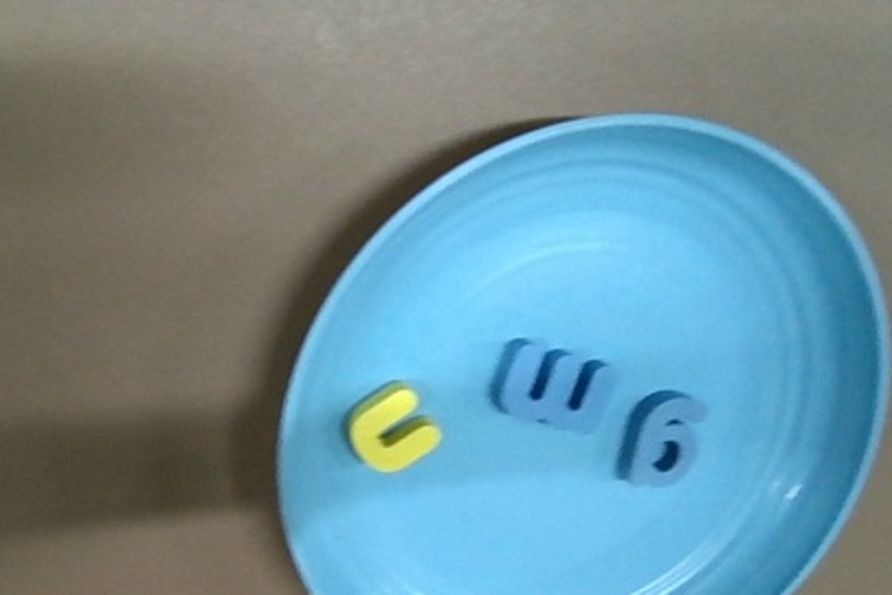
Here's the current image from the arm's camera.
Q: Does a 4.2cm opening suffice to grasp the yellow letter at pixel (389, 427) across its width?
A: yes
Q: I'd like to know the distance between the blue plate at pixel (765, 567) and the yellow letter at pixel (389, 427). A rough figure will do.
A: About 15cm apart.
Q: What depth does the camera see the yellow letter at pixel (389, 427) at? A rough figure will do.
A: Its depth is about 26cm.
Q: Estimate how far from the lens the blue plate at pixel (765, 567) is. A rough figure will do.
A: Roughly 30cm.
